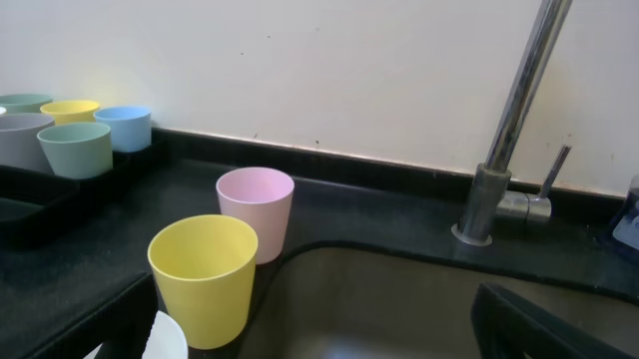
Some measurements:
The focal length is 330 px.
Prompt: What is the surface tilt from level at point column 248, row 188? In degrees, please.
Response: approximately 73 deg

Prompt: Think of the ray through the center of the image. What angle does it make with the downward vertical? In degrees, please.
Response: approximately 63 deg

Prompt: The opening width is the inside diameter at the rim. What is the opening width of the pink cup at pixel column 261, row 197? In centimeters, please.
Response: approximately 6.4 centimetres

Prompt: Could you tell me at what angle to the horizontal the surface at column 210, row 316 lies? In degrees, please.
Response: approximately 86 deg

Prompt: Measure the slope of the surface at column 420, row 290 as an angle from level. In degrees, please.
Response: approximately 68 deg

